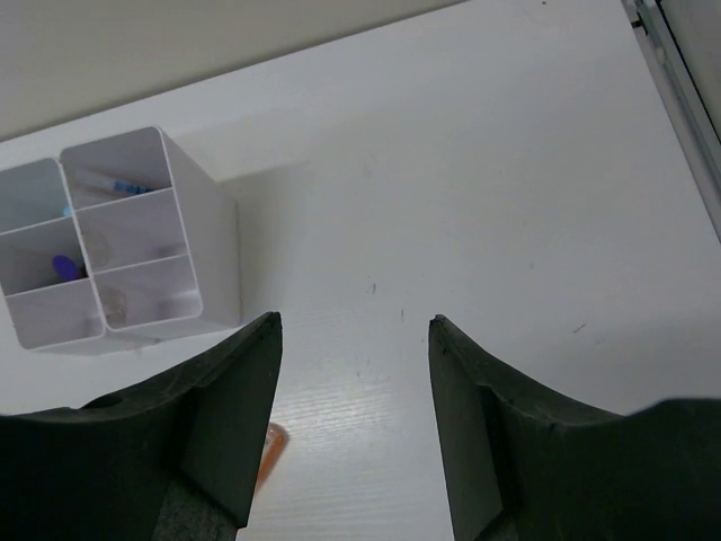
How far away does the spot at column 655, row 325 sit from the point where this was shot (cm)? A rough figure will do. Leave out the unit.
35
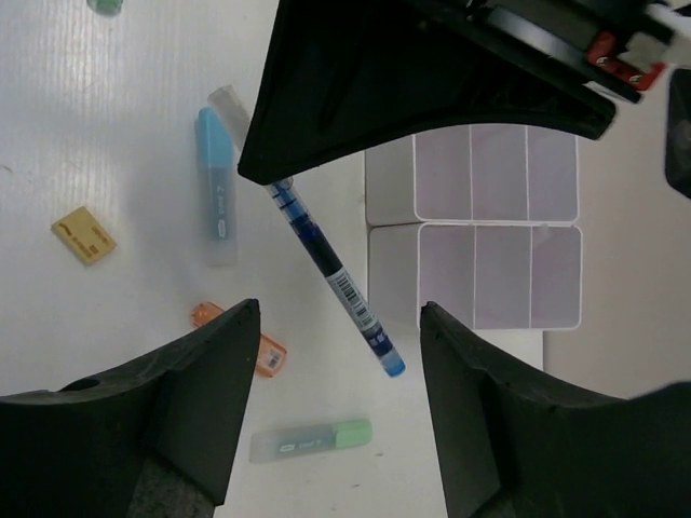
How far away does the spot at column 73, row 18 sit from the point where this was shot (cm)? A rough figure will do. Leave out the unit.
28
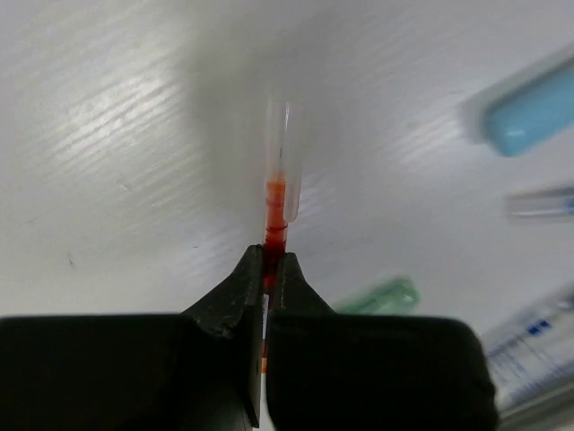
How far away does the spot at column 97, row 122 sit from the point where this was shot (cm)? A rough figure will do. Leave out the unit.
14
